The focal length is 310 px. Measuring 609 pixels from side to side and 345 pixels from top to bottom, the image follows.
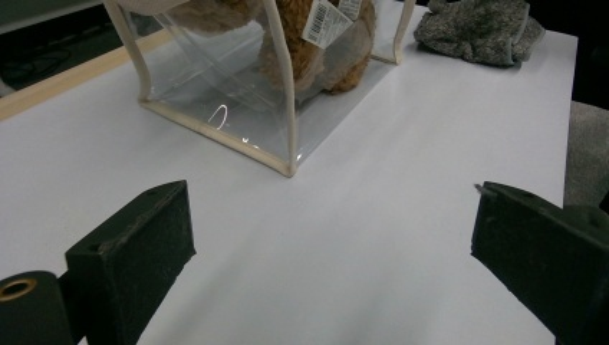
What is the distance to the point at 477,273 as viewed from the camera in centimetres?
21.3

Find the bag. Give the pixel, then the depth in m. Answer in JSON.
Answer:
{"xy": [216, 108], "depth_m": 0.338}

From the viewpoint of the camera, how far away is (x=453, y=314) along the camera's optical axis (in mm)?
195

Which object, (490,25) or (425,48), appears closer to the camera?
(490,25)

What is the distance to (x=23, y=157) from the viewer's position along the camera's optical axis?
289 mm

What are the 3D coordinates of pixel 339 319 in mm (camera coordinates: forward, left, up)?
(192, -23, -92)

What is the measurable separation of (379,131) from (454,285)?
0.529 feet

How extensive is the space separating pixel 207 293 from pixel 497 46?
43.5 cm

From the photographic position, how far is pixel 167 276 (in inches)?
3.18

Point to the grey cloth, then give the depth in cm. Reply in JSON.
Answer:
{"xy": [474, 28], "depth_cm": 40.2}

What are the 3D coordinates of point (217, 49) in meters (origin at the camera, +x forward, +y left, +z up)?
(0.428, 0.118, 0.169)

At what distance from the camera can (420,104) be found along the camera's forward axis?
1.141 ft

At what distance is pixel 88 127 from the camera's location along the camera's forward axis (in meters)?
0.317

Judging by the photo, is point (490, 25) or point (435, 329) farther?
point (490, 25)

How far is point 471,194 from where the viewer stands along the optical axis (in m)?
0.260

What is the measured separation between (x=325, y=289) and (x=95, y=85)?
360 mm

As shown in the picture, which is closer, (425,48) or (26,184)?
(26,184)

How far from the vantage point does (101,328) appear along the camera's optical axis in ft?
0.199
